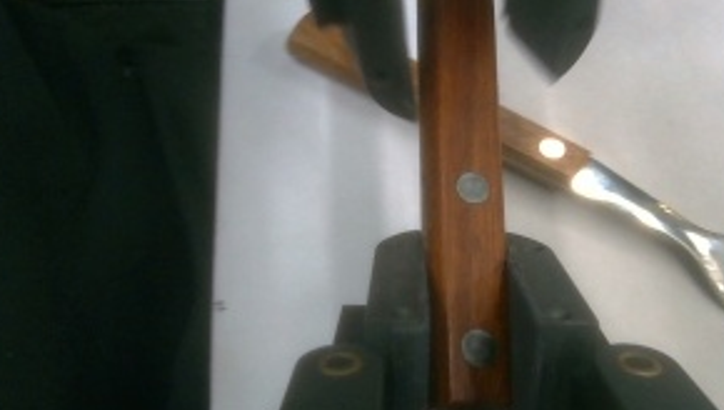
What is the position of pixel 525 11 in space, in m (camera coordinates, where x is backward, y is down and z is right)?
(-0.102, -0.036, 0.031)

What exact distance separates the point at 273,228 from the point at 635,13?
146mm

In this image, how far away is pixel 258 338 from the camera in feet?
0.470

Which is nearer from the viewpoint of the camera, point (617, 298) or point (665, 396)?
point (665, 396)

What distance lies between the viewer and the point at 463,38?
9.2 cm

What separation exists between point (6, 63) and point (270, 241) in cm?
11.5

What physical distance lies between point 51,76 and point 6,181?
5.7cm

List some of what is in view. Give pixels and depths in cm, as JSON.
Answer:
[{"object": "wooden handle", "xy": [458, 128], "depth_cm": 8.3}]

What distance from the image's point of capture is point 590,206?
15.8cm

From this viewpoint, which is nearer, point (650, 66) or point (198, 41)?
point (650, 66)

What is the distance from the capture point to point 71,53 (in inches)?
9.02

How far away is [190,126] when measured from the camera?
226 mm

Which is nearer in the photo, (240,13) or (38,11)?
(240,13)

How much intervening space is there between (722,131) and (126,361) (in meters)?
0.200

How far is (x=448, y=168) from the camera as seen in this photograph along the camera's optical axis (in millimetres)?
81

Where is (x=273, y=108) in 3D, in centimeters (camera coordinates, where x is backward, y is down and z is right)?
(-17.1, -2.9, -2.6)

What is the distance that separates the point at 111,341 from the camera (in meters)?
0.165

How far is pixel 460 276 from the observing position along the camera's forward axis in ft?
0.248
